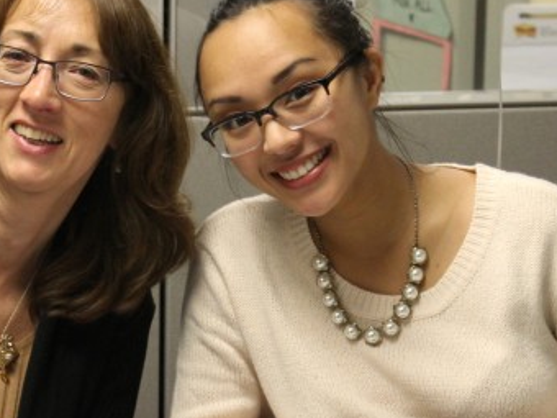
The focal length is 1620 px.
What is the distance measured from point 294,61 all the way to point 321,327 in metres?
0.32

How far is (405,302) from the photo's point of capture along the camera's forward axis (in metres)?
1.94

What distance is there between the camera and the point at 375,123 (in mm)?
2119

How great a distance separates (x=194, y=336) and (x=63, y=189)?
0.24 metres

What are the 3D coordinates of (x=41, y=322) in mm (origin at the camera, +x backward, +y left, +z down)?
(-1965, 290, 138)

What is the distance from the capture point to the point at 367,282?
6.48 ft

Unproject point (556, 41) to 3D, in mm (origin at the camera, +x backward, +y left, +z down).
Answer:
(-3151, -533, -320)

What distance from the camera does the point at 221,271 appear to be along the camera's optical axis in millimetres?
2009

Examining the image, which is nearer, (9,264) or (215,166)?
(9,264)

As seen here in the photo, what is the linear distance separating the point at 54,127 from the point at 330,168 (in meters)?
0.33

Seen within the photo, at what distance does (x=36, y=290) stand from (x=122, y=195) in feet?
0.54

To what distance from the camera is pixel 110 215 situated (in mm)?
2078

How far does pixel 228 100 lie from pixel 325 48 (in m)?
0.13

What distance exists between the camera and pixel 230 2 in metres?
1.96

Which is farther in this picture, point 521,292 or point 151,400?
point 151,400

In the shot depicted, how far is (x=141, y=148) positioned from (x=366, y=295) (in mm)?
343

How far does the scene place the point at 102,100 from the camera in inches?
76.6

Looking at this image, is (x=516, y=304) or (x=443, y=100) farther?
(x=443, y=100)

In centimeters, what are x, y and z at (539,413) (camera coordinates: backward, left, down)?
(-194, -31, 24)

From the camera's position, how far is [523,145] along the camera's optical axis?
3082 millimetres

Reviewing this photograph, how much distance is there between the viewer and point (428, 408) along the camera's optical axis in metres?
1.93
